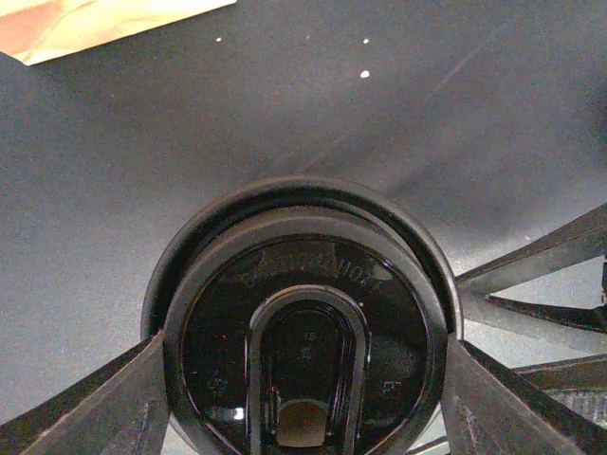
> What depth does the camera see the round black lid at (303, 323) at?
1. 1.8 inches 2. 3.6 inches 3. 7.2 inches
2
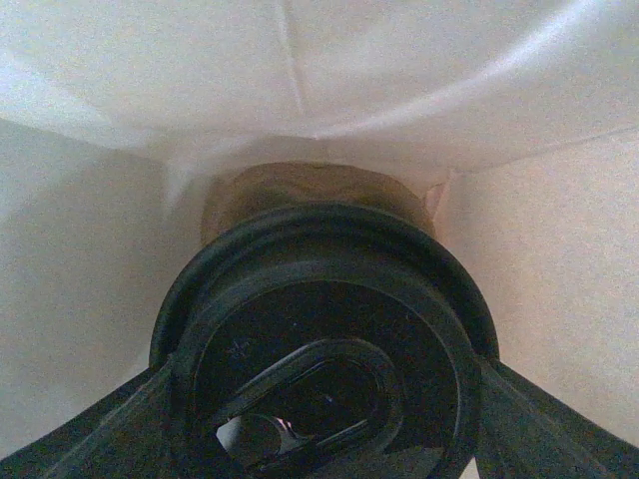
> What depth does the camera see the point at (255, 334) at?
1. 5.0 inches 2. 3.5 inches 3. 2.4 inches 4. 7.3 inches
2
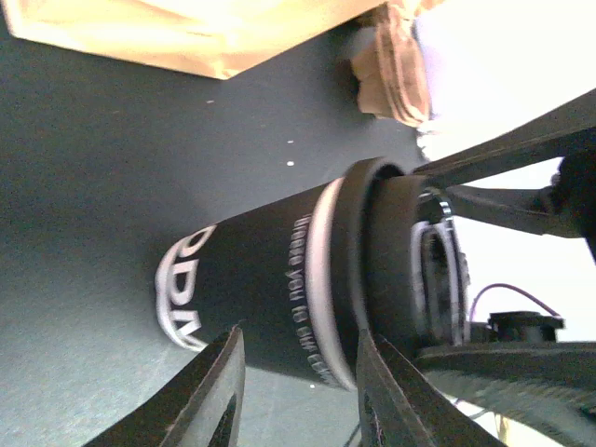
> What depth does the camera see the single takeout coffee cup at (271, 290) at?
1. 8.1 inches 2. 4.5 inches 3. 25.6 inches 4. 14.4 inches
2
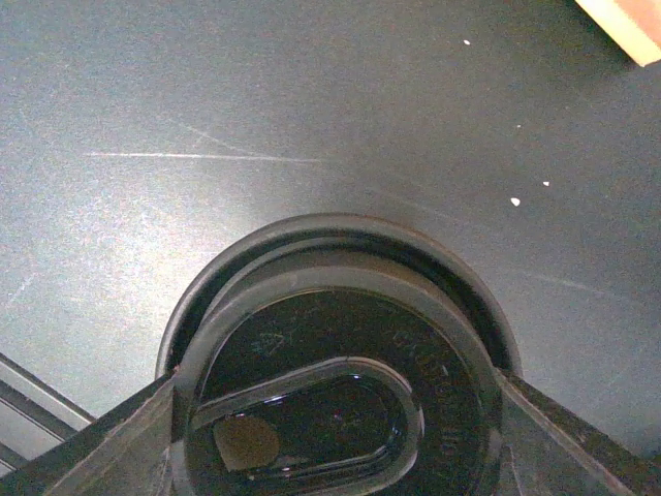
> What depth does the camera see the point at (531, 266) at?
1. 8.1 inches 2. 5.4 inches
1
